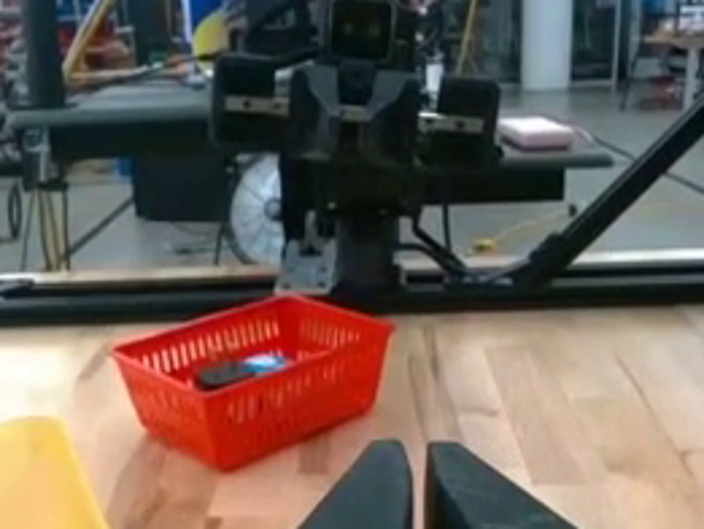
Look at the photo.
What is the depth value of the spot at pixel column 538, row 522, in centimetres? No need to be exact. Measured from the camera, the spot at pixel column 538, row 522 is 8 centimetres away.
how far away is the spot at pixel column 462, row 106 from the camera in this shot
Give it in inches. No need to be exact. The estimated depth of the spot at pixel column 462, row 106 from the camera is 24 inches.
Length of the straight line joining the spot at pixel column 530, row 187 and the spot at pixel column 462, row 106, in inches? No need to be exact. From the spot at pixel column 530, row 187 to the spot at pixel column 462, row 106 it is 6 inches.
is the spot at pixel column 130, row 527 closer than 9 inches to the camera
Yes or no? no
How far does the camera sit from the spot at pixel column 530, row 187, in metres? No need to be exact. In this image, the depth of the spot at pixel column 530, row 187 is roughly 0.74 metres.
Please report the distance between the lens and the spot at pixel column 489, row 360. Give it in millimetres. The estimated depth of the spot at pixel column 489, row 360 from the camera is 590 millimetres.
